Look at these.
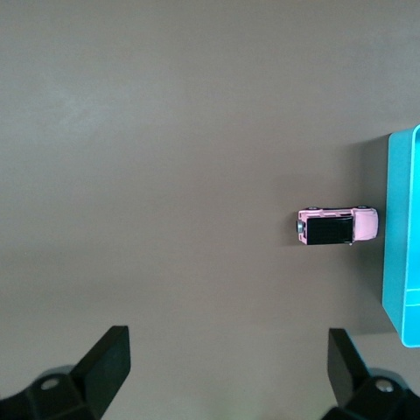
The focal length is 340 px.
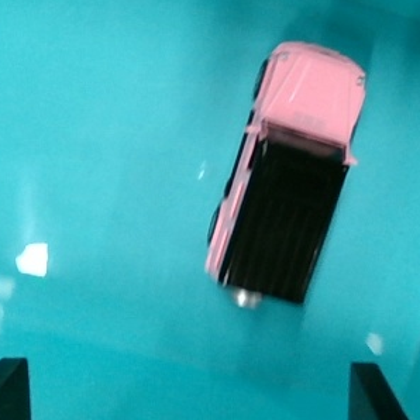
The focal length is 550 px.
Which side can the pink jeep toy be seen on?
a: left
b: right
b
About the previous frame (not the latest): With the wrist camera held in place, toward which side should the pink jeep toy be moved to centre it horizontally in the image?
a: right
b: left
b
